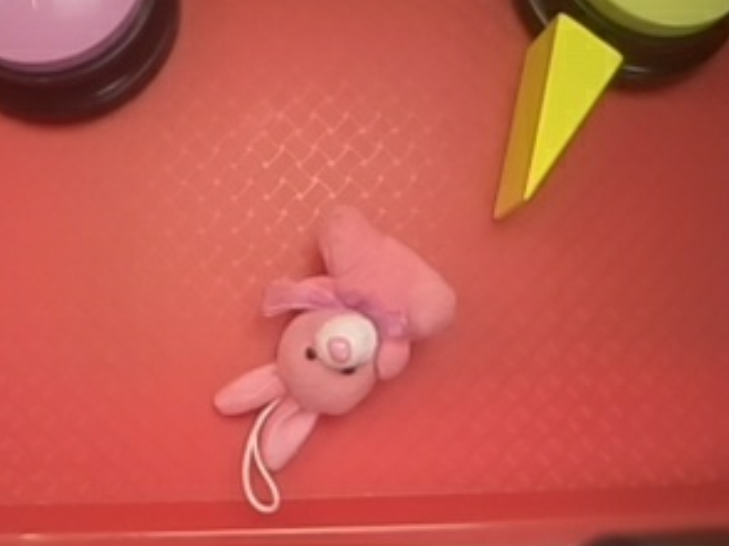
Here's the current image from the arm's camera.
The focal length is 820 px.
[INFO] the spot at <470, 176> depth value (cm): 30
[INFO] pixel of the yellow wedge block: <559, 107>
[INFO] camera depth of the spot at <436, 438> (cm): 29
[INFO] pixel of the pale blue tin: pale blue tin not visible
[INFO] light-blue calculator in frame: nope
